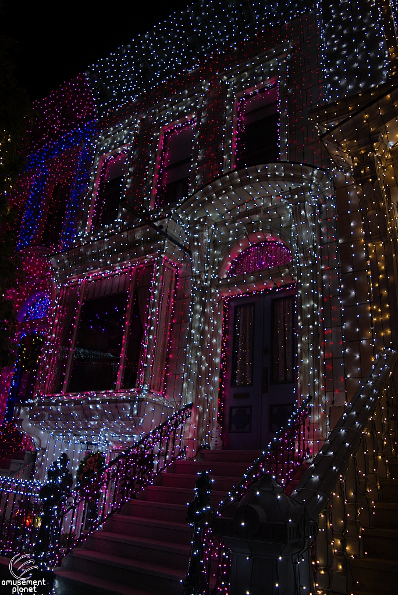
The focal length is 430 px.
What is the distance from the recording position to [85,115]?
1498 centimetres

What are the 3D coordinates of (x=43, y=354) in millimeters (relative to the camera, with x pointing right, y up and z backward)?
(-4181, -1545, -11594)

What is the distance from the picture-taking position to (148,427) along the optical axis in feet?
29.0

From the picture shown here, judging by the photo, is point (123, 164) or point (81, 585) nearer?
point (81, 585)

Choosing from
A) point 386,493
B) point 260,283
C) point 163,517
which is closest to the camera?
point 386,493

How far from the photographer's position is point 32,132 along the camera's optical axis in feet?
51.7

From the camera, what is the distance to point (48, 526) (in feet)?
18.8

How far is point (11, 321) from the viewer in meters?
7.43

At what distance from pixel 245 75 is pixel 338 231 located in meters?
6.26

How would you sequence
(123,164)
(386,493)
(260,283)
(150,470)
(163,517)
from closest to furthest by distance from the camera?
(386,493), (163,517), (150,470), (260,283), (123,164)

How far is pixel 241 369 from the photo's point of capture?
8898 millimetres

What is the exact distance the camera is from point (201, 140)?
452 inches

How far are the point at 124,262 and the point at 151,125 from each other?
15.4ft

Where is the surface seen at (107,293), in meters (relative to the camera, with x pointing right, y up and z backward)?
(-2.41, 0.11, -11.32)

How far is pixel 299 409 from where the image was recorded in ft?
22.4

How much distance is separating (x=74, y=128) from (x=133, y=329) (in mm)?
8758

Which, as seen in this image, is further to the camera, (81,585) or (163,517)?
(163,517)

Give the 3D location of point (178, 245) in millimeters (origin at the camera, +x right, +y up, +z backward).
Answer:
(-479, 1241, -10250)

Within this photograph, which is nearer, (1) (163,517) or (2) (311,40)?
(1) (163,517)

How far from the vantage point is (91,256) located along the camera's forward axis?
11797 mm

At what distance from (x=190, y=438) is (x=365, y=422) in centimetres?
489

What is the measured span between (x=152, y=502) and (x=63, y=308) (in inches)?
269

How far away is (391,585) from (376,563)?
169 mm
